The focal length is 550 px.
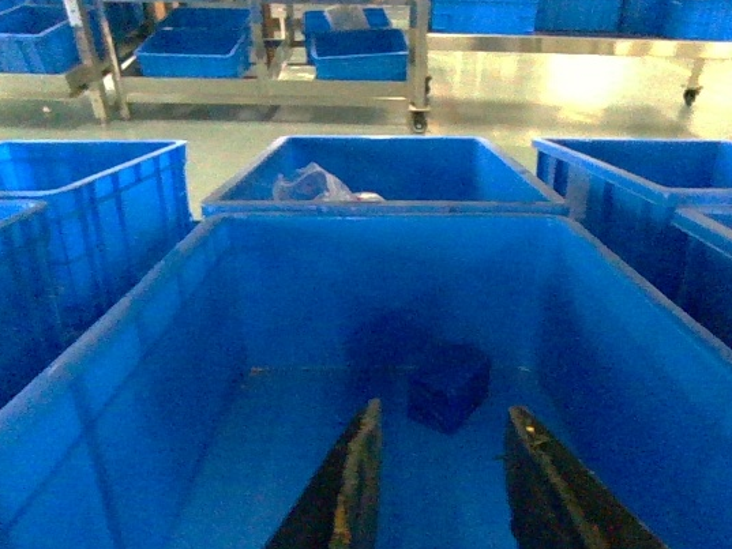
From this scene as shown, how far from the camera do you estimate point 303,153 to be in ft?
3.111

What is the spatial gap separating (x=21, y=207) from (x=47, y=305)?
9.7cm

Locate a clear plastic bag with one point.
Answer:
[308,184]

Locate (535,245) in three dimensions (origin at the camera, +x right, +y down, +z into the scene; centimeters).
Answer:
(15.7, -2.6, 50.4)

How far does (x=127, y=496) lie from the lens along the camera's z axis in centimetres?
29.6

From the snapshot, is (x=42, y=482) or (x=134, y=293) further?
(x=134, y=293)

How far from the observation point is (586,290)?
417mm

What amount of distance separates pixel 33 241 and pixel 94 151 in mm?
495

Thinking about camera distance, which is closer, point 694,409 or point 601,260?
point 694,409

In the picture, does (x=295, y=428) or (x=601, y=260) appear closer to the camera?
(x=601, y=260)

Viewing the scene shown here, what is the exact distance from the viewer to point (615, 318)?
366 millimetres

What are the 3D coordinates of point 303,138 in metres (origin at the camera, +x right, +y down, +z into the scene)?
(-0.104, -0.230, 0.950)

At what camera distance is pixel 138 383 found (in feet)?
1.030

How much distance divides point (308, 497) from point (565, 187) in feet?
2.673

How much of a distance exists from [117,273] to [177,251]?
34.1 cm

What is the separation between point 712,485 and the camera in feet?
0.815

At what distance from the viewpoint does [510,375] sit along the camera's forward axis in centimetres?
53.1

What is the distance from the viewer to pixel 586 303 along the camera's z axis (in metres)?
0.417
